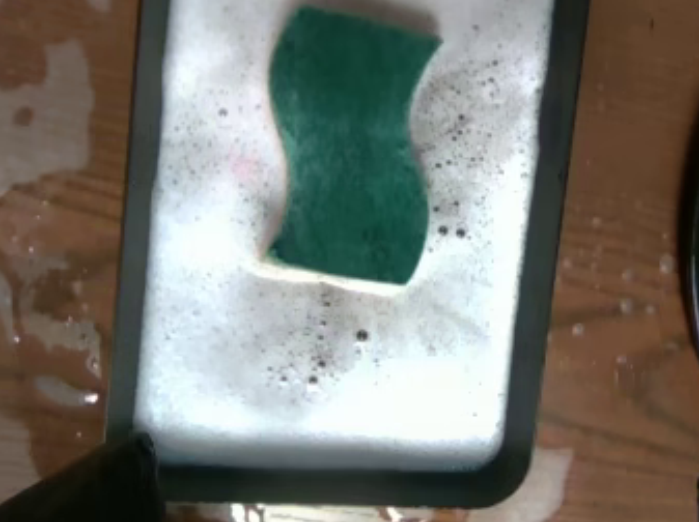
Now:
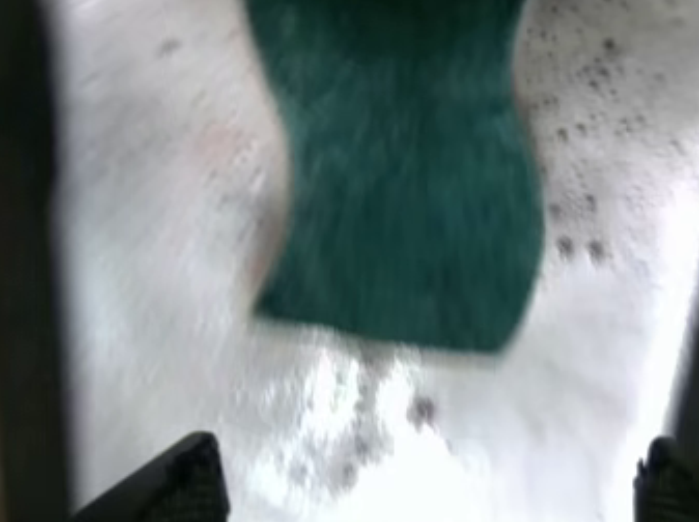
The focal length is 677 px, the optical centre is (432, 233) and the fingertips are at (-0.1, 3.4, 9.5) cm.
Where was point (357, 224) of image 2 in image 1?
[325, 205]
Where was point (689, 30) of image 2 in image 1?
[503, 110]
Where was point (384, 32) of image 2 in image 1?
[342, 103]
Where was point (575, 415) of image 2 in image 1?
[454, 341]
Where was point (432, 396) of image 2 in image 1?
[365, 328]
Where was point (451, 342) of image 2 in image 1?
[378, 276]
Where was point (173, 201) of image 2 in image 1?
[216, 200]
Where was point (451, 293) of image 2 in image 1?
[377, 244]
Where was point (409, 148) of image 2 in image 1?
[355, 163]
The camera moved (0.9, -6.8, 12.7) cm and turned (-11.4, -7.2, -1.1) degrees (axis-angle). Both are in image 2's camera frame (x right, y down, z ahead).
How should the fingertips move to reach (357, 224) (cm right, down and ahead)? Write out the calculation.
Same point in image 1: (325, 205)
Lens distortion: small
With the camera's turn undone = (325, 205) rotated by (11.4, 7.2, 1.1) degrees = (411, 67)
Shift in y = 67 − 224 = -157 px
Pixels from centre = 67 − 233 = -166 px
Depth = (focal length × move down − pixels from centre × move ahead) ÷ shift = (677 × (-6.8) − (-166) × 12.7) ÷ (-157) = (-4603.6 − (-2108.2)) ÷ (-157) = -2495.4 ÷ (-157) = 15.9 cm
Right of the camera = (x − centre x) × depth ÷ focal length = (357 − 432) × 15.9 ÷ 677 = -1.8 cm
Down from the camera = (y − centre y) × depth ÷ focal length = (224 − 233) × 15.9 ÷ 677 = -0.2 cm
From the fingertips = (right, down, depth) − fingertips = (-1.8, -0.2, 15.9) − (-0.1, 3.4, 9.5) = (-1.7, -3.6, 6.4) cm
Between the fingers? no
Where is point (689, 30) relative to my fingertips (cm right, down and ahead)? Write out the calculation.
Same point in image 1: (503, 110)
Lens distortion: small
With the camera's turn undone = (503, 110) rotated by (11.4, 7.2, 1.1) degrees = (602, -39)
Shift in x = 602 − 689 = -87 px
Pixels from centre = 602 − 432 = 170 px
Depth = (focal length × move right − pixels from centre × move ahead) ÷ shift = (677 × 0.9 − 170 × 12.7) ÷ (-87) = (609.3 − 2159) ÷ (-87) = -1549.7 ÷ (-87) = 17.8 cm
Right of the camera = (x − centre x) × depth ÷ focal length = (689 − 432) × 17.8 ÷ 677 = 6.8 cm
Down from the camera = (y − centre y) × depth ÷ focal length = (30 − 233) × 17.8 ÷ 677 = -5.3 cm
From the fingertips = (right, down, depth) − fingertips = (6.8, -5.3, 17.8) − (-0.1, 3.4, 9.5) = (6.9, -8.7, 8.3) cm
Between the fingers? no
